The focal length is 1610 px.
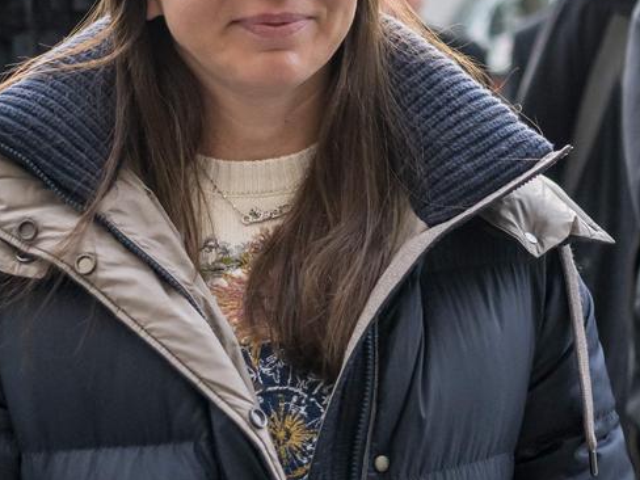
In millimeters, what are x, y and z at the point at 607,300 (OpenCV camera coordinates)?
(788, 166, 4439)

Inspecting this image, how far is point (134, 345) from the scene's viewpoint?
187 centimetres

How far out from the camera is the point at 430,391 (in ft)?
6.29

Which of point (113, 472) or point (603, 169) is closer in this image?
point (113, 472)

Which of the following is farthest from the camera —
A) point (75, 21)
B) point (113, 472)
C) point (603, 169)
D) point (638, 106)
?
point (603, 169)

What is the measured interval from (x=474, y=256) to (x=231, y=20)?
42cm

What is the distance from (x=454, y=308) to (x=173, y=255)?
13.7 inches

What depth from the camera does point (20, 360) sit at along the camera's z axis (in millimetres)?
1890

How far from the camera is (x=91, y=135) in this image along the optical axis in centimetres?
200

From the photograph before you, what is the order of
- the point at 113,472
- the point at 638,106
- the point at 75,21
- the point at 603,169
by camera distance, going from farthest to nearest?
the point at 603,169
the point at 75,21
the point at 638,106
the point at 113,472

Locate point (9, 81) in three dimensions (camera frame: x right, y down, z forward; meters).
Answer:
(-0.40, -0.20, 2.07)

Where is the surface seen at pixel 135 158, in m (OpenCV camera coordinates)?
(-0.23, -0.10, 2.04)

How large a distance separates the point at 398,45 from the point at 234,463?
653 mm

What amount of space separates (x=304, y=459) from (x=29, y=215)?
44 cm

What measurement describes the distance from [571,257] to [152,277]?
1.84ft

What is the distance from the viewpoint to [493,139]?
2.01m

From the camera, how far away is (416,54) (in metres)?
2.17

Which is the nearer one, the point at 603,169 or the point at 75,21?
the point at 75,21

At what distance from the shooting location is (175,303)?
6.14 ft

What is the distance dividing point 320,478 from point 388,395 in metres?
0.12

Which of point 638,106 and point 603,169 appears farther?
point 603,169

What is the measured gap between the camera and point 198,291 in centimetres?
192

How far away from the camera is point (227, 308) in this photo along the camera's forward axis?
2.03m
